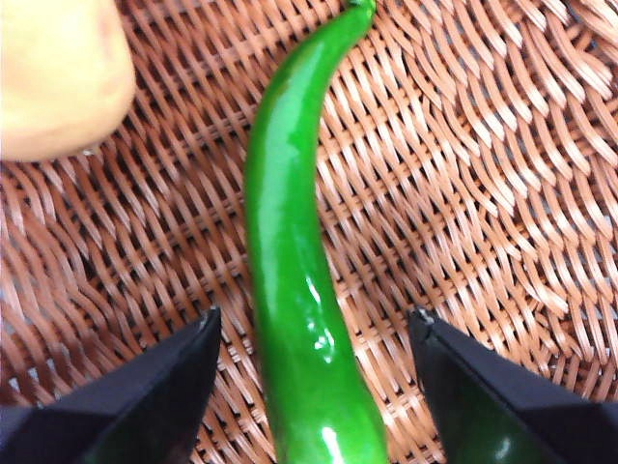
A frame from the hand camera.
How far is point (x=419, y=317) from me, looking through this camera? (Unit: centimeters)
Depth: 12.3 cm.
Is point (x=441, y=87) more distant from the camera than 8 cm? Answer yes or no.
yes
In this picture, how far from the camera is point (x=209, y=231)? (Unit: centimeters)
About 15.1 cm.
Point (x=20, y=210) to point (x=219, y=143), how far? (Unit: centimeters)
Straight line: 6.7 cm.
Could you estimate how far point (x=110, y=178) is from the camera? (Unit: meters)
0.148 m.
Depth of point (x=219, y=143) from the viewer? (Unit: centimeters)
Point (x=219, y=143) sits about 15.4 cm away.
